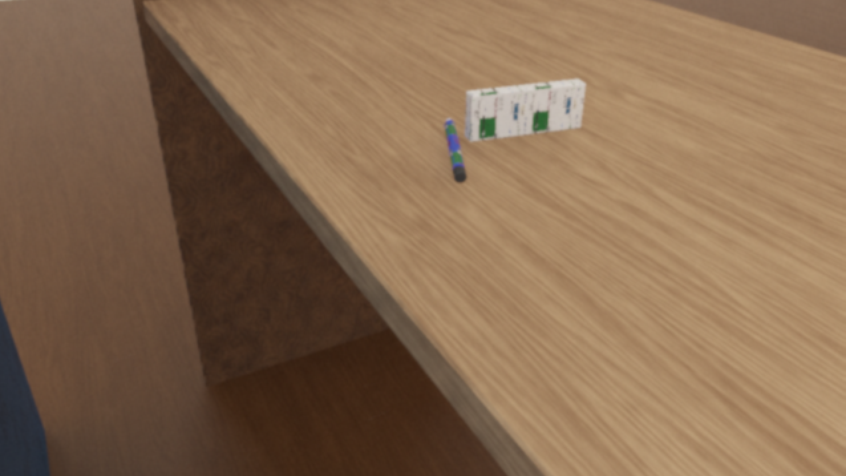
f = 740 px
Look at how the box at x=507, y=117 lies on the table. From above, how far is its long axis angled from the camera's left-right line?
18°

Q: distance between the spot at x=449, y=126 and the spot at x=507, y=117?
5 centimetres

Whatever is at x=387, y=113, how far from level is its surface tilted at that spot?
0°

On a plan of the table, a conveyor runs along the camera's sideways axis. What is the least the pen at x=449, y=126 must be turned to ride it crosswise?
3°

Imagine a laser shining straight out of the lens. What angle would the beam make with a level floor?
31°

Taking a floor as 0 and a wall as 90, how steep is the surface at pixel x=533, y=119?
90°

